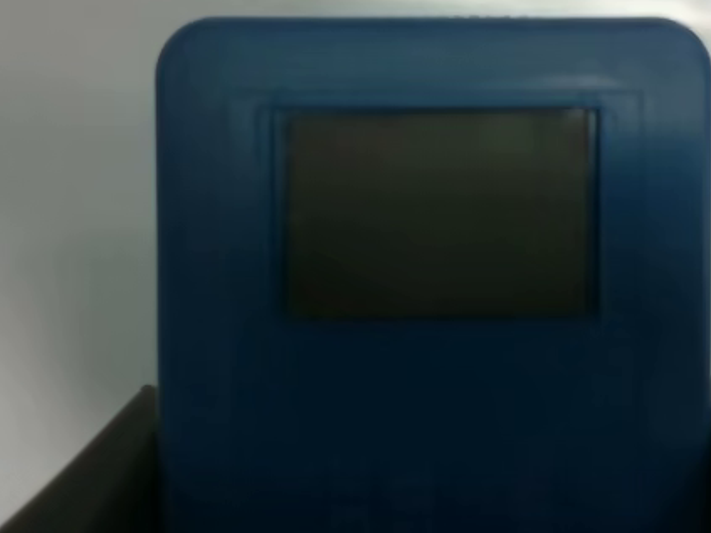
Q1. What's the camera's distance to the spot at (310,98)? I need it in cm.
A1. around 9.3 cm

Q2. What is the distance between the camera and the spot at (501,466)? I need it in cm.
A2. around 9.4 cm

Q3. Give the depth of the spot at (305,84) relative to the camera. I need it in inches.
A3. around 3.7 in

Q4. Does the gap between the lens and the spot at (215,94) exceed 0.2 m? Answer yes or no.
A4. no

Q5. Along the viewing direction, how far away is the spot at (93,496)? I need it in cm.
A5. around 9.0 cm

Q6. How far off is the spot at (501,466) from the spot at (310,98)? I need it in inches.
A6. around 1.5 in

